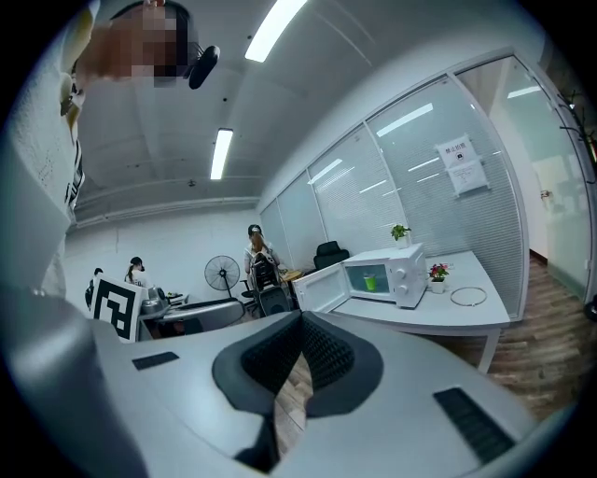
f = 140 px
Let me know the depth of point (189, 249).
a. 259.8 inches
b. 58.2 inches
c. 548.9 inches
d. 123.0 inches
d

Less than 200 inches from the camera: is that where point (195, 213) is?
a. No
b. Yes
b

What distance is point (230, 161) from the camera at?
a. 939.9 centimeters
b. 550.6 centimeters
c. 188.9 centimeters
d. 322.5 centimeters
d

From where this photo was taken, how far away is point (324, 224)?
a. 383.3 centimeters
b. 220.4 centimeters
b

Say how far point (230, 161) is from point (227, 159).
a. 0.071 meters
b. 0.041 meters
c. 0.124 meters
c

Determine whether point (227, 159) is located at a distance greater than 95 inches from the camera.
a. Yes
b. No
a

